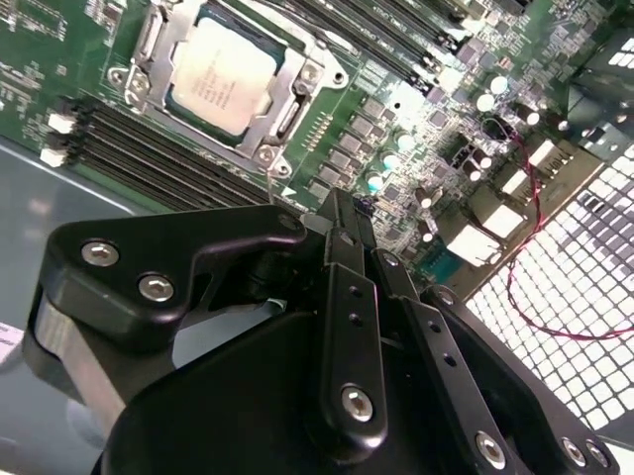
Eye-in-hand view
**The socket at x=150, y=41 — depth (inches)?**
I'd estimate 7.0 inches.

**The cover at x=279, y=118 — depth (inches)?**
I'd estimate 7.7 inches.

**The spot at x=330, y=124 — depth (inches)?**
I'd estimate 7.9 inches.

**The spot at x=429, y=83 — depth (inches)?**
I'd estimate 6.9 inches.

